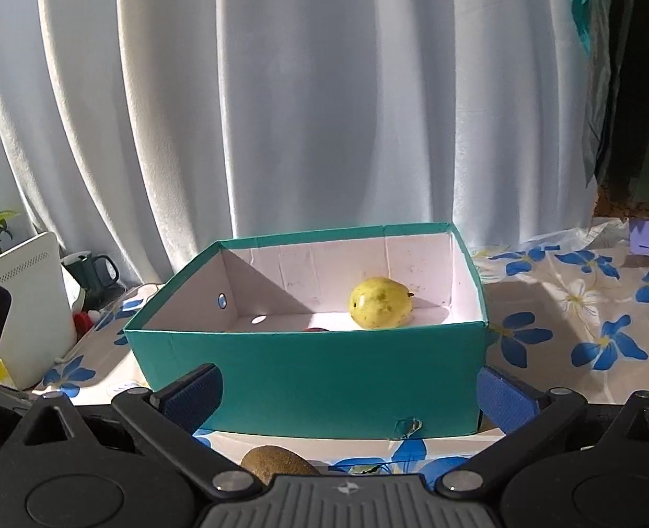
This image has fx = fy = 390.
For this image, determine the depth of the box seen at <312, 372>. -> Approximately 26.8 cm
For this image, determine the depth of point <588, 112>. -> Approximately 38.4 cm
For this image, determine the depth of point <154, 117>. -> Approximately 51.4 cm
For this image, determine the depth of point <356, 341>. -> Approximately 25.0 cm
For this image, determine the depth of point <392, 136>. -> Approximately 54.5 cm
